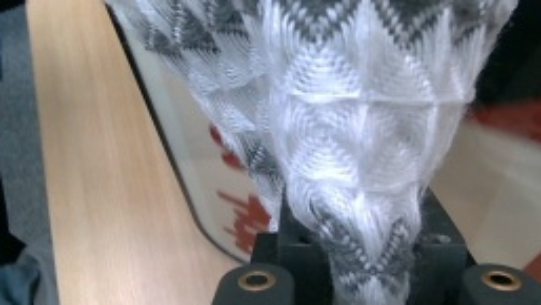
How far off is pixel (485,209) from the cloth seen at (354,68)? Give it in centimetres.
approximately 9.1 centimeters
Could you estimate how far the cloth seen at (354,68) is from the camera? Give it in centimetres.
approximately 6.2 centimeters
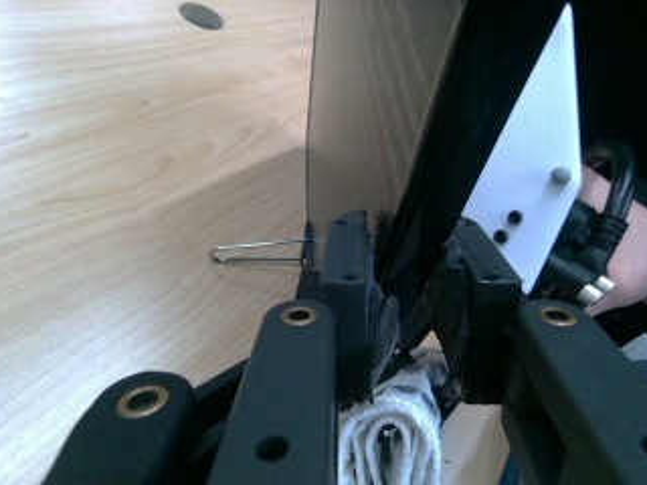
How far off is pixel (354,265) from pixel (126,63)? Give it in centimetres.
approximately 40.7 centimeters
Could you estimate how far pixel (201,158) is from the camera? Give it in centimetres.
approximately 37.6 centimeters
